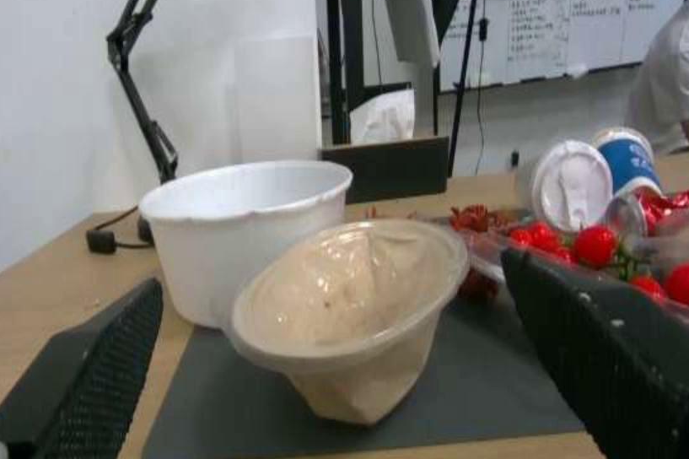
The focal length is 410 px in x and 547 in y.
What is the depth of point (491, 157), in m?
2.860
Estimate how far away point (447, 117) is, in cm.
267.9
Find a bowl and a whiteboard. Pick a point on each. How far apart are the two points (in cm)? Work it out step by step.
Bowl: pixel (220, 223), depth ~ 33.5 cm
Whiteboard: pixel (578, 2), depth ~ 237.7 cm
Difference in the image plane ~ 198.5 cm
Depth difference = 237.7 - 33.5 = 204.2 cm
Total distance = sqrt(difference in the image plane**2 + depth difference**2) = sqrt(198.5**2 + 204.2**2) = 284.8 cm
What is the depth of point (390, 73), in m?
2.632
